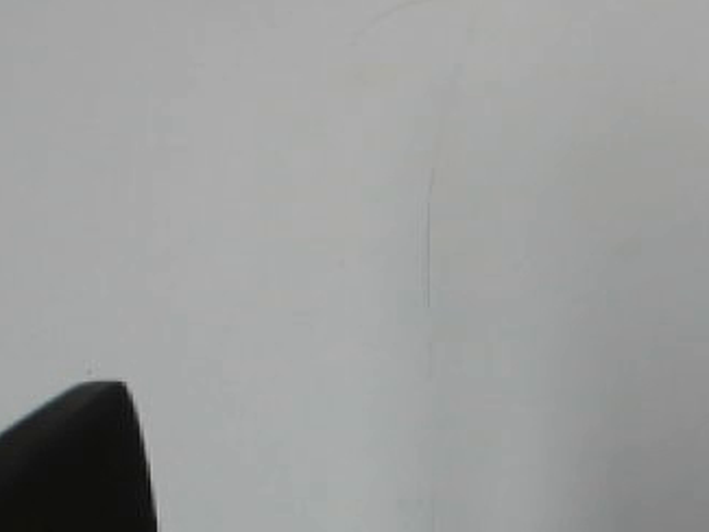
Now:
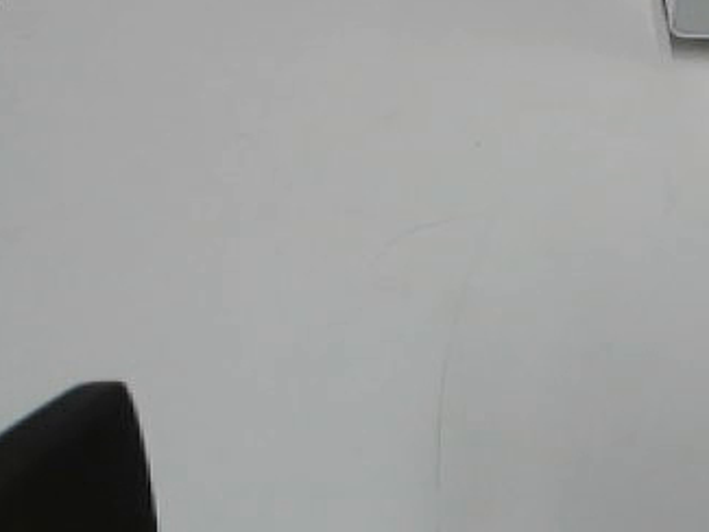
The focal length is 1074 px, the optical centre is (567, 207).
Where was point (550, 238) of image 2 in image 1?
[543, 14]
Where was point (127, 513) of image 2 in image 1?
on the gripper
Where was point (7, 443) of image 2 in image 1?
on the gripper
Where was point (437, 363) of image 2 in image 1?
[416, 161]
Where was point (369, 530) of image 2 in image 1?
[347, 349]
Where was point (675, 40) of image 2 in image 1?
out of view
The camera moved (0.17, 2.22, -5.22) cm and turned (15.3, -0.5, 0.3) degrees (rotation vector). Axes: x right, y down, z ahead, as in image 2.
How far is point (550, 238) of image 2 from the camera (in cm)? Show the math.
Same point in image 1: (543, 14)
Lens distortion: small
Corrected for the turn = (543, 14) rotated by (-15.3, 0.5, -0.3) degrees = (552, 303)
Parallax in y = 303 - 238 = 65 px
Pixels from centre = 303 - 207 = 96 px
Depth = (focal length × move down - pixels from centre × move ahead) / parallax = (1074 × 2.22 - 96 × (-5.22)) / 65 = (2384.28 - (-501.12)) / 65 = 2885.4 / 65 = 44.4 cm
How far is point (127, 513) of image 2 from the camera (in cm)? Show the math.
Same point in image 1: it moves with the camera, so can't triangulate
Depth by eye ≈ 11.6 cm
